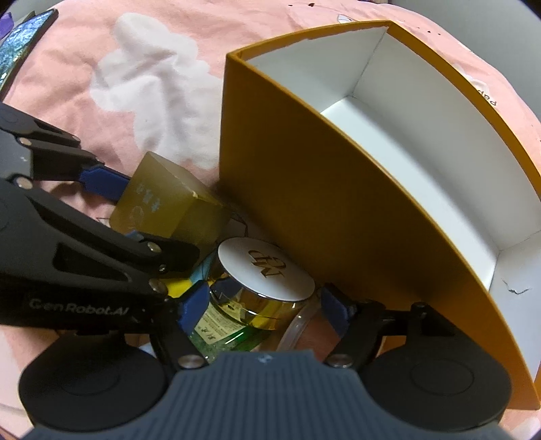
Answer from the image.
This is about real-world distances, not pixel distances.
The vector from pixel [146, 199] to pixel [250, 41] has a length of 18.4 cm.
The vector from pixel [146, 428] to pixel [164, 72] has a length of 19.6 cm.
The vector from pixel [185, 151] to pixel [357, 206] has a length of 11.6 cm.
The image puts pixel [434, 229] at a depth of 7.5 cm.
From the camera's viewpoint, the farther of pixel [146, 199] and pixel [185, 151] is pixel [185, 151].
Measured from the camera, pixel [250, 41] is 18.7 cm away.
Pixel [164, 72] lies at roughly 14.8 cm from the camera.
